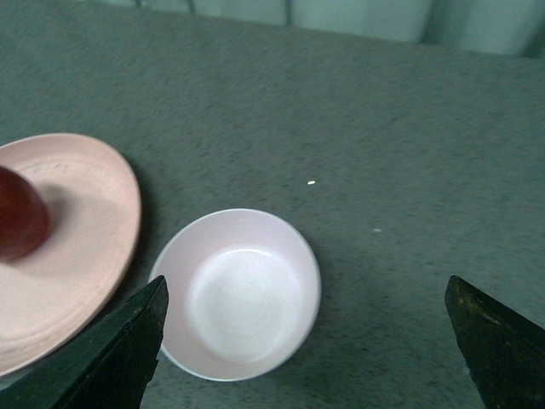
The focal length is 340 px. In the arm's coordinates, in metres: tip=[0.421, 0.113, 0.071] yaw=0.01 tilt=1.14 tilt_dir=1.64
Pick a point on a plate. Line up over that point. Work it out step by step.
Plate: pixel (76, 246)
Where the gripper would land: (309, 379)
Gap right in the picture ≈ -0.208 m
Gap up in the picture ≈ 0.108 m
Picture right, in the arm's axes = (cos(yaw), sin(yaw)) = (cos(0.01), sin(0.01)) = (1.000, 0.010)
Picture up, in the arm's axes = (-sin(yaw), cos(yaw)) = (-0.010, 1.000)
Move = gap right * picture right + gap up * picture up = -0.208 * (1.000, 0.010) + 0.108 * (-0.010, 1.000) = (-0.209, 0.106) m
Target = tip + move = (0.421, 0.113) + (-0.209, 0.106) = (0.212, 0.219) m
Length of the move = sqrt((-0.209)^2 + 0.106^2) = 0.234 m
Already lined up (within 0.02 m)? 0.234 >= 0.02, so no
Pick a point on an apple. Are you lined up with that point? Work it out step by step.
Apple: pixel (20, 213)
Where the gripper would land: (309, 379)
Gap right in the picture ≈ -0.230 m
Gap up in the picture ≈ 0.113 m
Picture right, in the arm's axes = (cos(yaw), sin(yaw)) = (cos(0.01), sin(0.01)) = (1.000, 0.010)
Picture up, in the arm's axes = (-sin(yaw), cos(yaw)) = (-0.010, 1.000)
Move = gap right * picture right + gap up * picture up = -0.230 * (1.000, 0.010) + 0.113 * (-0.010, 1.000) = (-0.231, 0.111) m
Target = tip + move = (0.421, 0.113) + (-0.231, 0.111) = (0.190, 0.224) m
Length of the move = sqrt((-0.231)^2 + 0.111^2) = 0.256 m
Lined up (within 0.02 m)? 0.256 >= 0.02, so no
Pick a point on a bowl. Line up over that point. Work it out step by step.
Bowl: pixel (240, 292)
Where the gripper would land: (309, 379)
Gap right in the picture ≈ -0.051 m
Gap up in the picture ≈ 0.062 m
Picture right, in the arm's axes = (cos(yaw), sin(yaw)) = (cos(0.01), sin(0.01)) = (1.000, 0.010)
Picture up, in the arm's axes = (-sin(yaw), cos(yaw)) = (-0.010, 1.000)
Move = gap right * picture right + gap up * picture up = -0.051 * (1.000, 0.010) + 0.062 * (-0.010, 1.000) = (-0.052, 0.061) m
Target = tip + move = (0.421, 0.113) + (-0.052, 0.061) = (0.369, 0.174) m
Length of the move = sqrt((-0.052)^2 + 0.061^2) = 0.080 m
Already lined up (within 0.02 m)? 0.080 >= 0.02, so no
